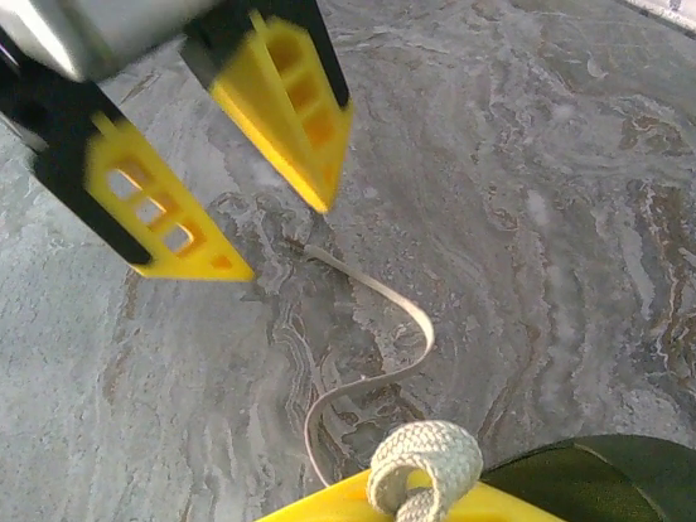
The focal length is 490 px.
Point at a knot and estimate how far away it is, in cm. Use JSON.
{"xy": [439, 448], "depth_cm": 6.3}
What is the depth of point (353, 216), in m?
0.334
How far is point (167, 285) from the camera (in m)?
0.309
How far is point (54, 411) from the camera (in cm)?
26.3
